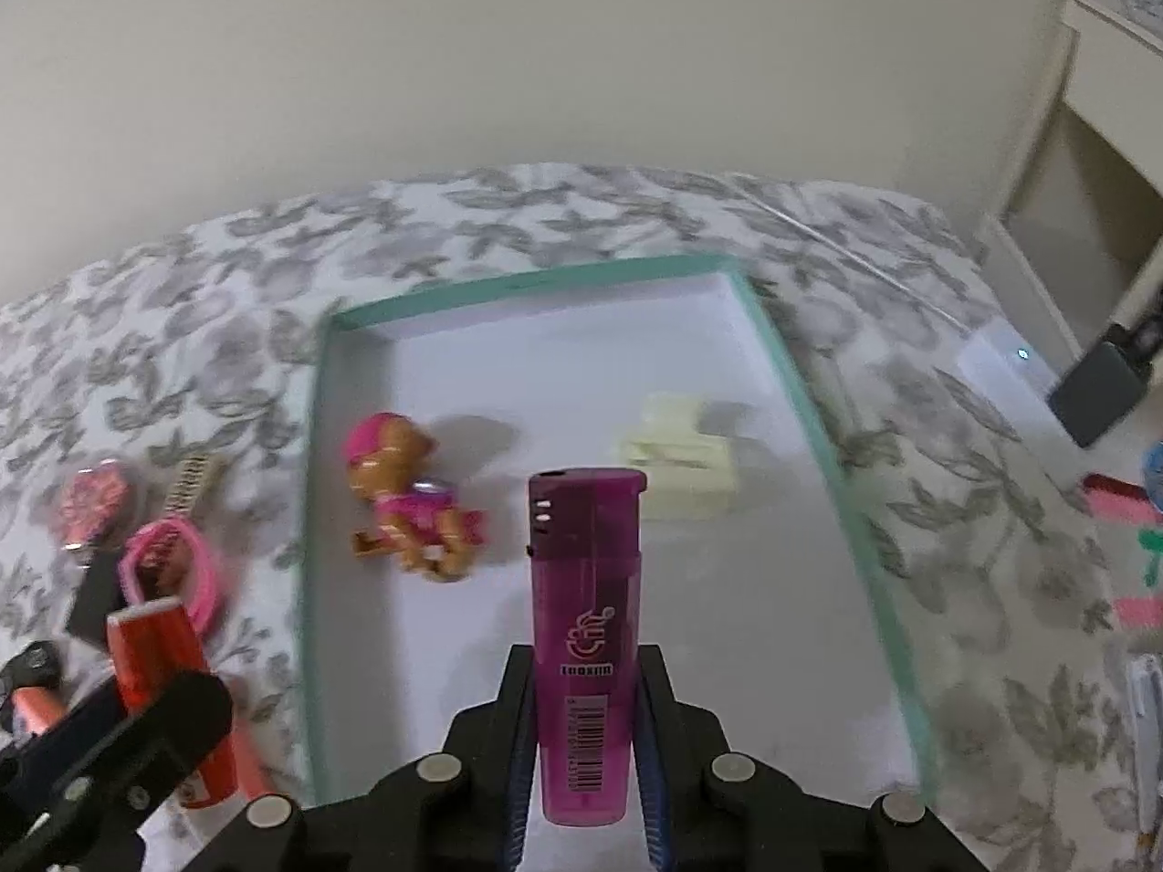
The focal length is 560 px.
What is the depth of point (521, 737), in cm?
9.2
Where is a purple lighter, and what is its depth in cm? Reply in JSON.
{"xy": [584, 630], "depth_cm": 9.9}
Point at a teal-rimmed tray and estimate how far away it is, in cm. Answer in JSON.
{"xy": [806, 402], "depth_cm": 24.0}
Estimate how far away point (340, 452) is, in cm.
26.4
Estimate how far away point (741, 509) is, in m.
0.25
